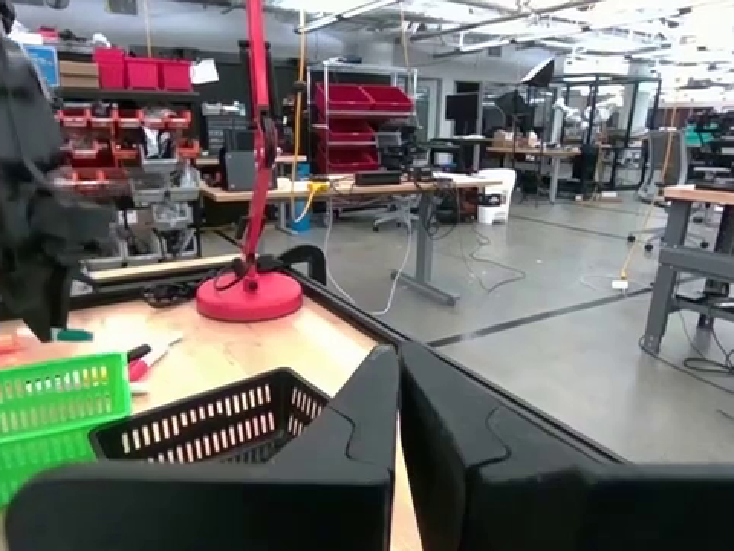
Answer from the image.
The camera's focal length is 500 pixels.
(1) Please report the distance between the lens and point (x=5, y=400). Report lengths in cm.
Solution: 37.8
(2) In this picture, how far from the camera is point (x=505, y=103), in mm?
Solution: 5496
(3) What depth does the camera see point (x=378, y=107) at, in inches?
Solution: 201.8
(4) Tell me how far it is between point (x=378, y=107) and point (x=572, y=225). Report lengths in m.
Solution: 2.295
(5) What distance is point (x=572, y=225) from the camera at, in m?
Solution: 5.089
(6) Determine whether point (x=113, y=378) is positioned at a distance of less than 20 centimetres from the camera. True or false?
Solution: False.
